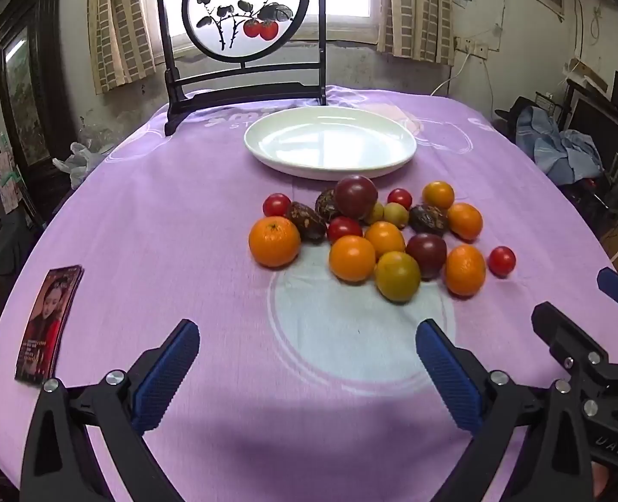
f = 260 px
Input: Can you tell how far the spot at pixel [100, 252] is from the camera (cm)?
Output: roughly 25.0 centimetres
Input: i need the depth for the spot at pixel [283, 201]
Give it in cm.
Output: roughly 26.4 centimetres
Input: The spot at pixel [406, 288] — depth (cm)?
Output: roughly 19.3 centimetres
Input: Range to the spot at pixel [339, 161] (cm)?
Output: roughly 35.1 centimetres
